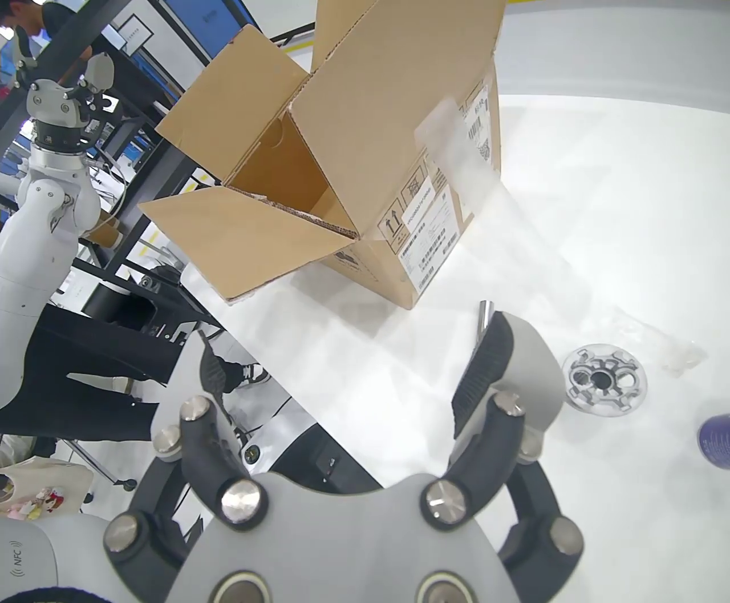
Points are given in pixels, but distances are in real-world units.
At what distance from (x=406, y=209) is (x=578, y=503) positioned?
30.3 centimetres

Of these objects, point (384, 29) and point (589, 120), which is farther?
point (589, 120)

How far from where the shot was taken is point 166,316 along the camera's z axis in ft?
4.64

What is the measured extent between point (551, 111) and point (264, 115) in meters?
0.43

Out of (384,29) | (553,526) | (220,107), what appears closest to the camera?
(553,526)

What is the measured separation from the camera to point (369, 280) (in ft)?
1.20

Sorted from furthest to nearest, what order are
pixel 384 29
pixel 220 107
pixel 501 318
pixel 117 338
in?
pixel 117 338, pixel 220 107, pixel 384 29, pixel 501 318

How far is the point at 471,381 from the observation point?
94 mm

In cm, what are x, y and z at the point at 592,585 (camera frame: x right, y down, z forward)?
(19.5, 23.0, 20.1)

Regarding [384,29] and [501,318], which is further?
[384,29]

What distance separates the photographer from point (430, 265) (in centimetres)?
35.5

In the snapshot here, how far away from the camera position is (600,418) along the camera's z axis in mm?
241

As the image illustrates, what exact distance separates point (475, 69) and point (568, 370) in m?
0.28

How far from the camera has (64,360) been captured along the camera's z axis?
0.68 metres

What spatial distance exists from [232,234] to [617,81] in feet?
5.28

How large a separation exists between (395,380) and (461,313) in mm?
116

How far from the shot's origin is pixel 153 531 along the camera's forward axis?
64mm

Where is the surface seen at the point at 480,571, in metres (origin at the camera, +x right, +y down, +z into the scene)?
(0.023, 0.048, 0.048)

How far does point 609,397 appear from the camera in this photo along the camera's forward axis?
0.661ft

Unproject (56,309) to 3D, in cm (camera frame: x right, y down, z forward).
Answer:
(-78.7, 1.5, 68.5)

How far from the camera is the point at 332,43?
37.5 cm

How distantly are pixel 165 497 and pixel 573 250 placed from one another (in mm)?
392

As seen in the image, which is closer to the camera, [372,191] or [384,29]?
[384,29]
